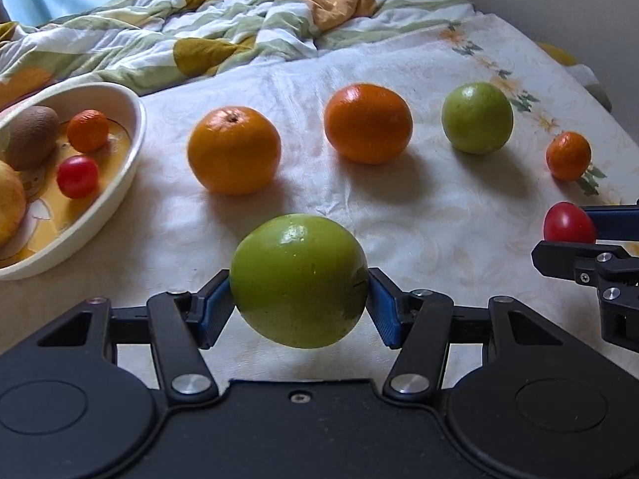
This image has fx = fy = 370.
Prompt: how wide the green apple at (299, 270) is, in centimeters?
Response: It measures about 4.9cm.

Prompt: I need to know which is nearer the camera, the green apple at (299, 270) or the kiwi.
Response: It looks like the green apple is nearer.

